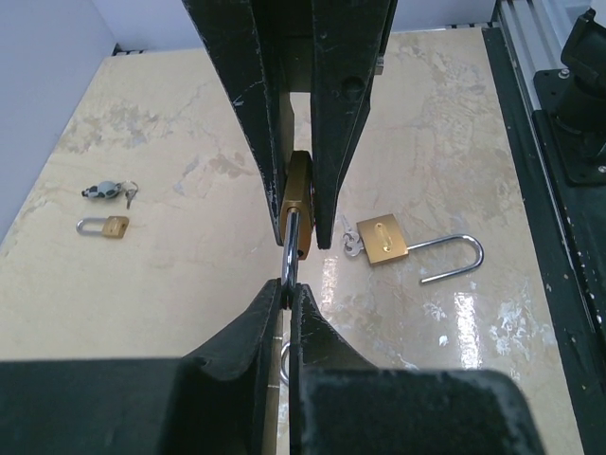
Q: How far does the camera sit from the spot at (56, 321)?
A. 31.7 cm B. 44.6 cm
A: B
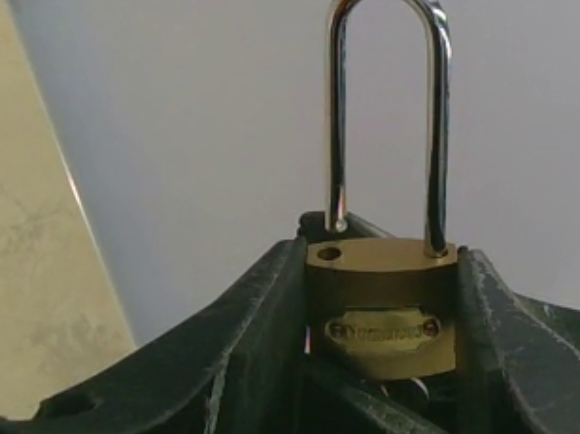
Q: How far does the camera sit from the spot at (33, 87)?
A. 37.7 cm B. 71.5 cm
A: B
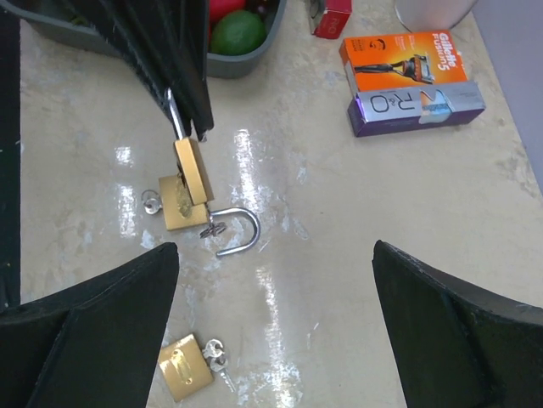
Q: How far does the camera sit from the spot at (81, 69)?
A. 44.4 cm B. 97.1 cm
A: A
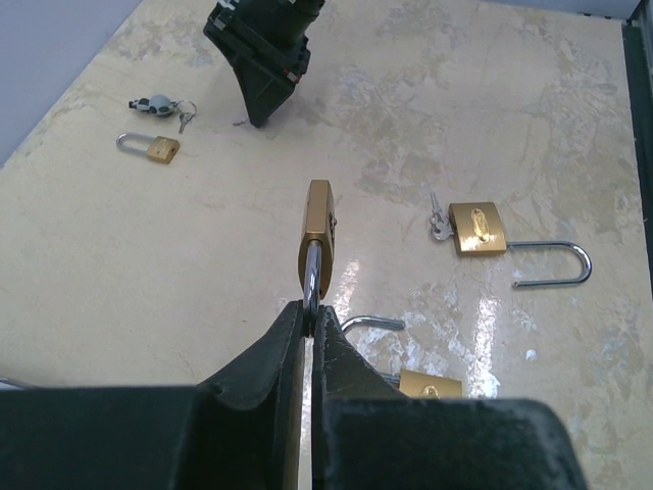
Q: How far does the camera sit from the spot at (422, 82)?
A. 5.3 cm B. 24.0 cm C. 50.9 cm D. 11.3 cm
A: C
